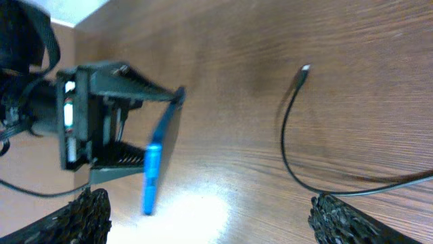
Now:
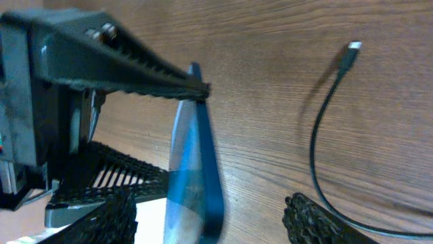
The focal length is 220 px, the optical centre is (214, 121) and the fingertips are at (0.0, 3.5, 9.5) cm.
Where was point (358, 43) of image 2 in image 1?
[307, 66]
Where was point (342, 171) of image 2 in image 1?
[307, 156]
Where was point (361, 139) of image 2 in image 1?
[317, 131]
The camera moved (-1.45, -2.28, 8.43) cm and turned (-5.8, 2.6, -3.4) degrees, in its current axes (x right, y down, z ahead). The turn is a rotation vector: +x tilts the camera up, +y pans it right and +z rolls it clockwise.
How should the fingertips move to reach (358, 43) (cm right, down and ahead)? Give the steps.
In image 1: (307, 66)
Lens distortion: small
With the camera's turn undone = (307, 66) rotated by (5.8, -2.6, 3.4) degrees = (302, 48)
Disparity in x = 302 − 358 = -56 px
Pixels from centre = 302 − 214 = 88 px
Depth = (focal length × move right − pixels from centre × move ahead) ÷ disparity = (220 × (-1.45) − 88 × 8.43) ÷ (-56) = (-319 − 741.84) ÷ (-56) = -1060.84 ÷ (-56) = 18.9 cm
Right of the camera ≈ 12.5 cm
Down from the camera ≈ -6.8 cm
From the fingertips = (right, down, depth) − fingertips = (12.5, -6.8, 18.9) − (0.0, 3.5, 9.5) = (12.5, -10.3, 9.4) cm
Between the fingers? no
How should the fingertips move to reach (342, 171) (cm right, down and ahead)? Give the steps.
In image 1: (307, 156)
Lens distortion: small
With the camera's turn undone = (307, 156) rotated by (5.8, -2.6, 3.4) degrees = (293, 138)
Disparity in x = 293 − 342 = -49 px
Pixels from centre = 293 − 214 = 79 px
Depth = (focal length × move right − pixels from centre × move ahead) ÷ disparity = (220 × (-1.45) − 79 × 8.43) ÷ (-49) = (-319 − 665.97) ÷ (-49) = -984.97 ÷ (-49) = 20.1 cm
Right of the camera = (x − centre x) × depth ÷ focal length = (342 − 214) × 20.1 ÷ 220 = 11.7 cm
Down from the camera = (y − centre y) × depth ÷ focal length = (171 − 121) × 20.1 ÷ 220 = 4.6 cm
From the fingertips = (right, down, depth) − fingertips = (11.7, 4.6, 20.1) − (0.0, 3.5, 9.5) = (11.7, 1.1, 10.6) cm
Between the fingers? no
